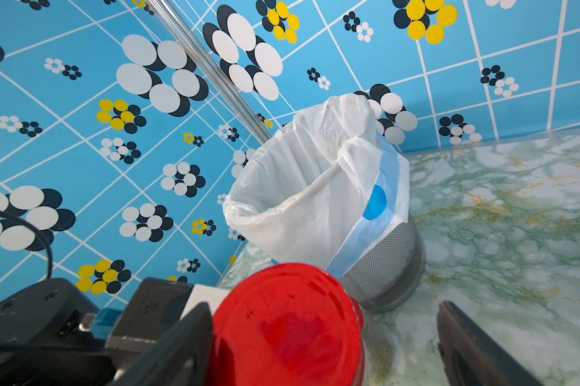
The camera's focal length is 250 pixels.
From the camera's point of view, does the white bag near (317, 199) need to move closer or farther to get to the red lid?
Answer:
closer
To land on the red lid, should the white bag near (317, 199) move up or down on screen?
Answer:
down
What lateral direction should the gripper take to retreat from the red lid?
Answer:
right
